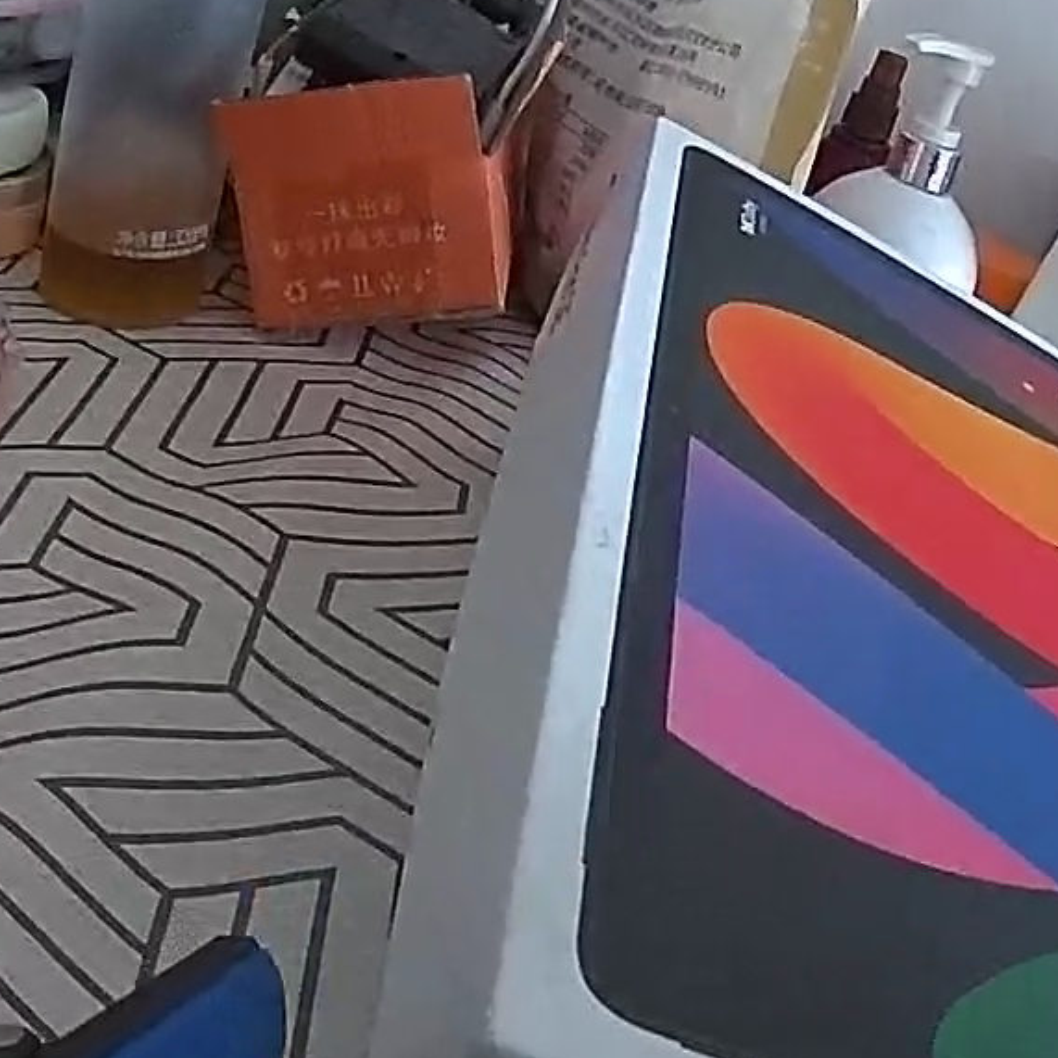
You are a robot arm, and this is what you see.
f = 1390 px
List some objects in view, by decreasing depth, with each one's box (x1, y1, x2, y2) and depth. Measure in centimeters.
orange box: [976, 232, 1038, 315], 54.7 cm
white pump bottle: [817, 35, 993, 295], 51.0 cm
orange box: [215, 78, 515, 330], 39.6 cm

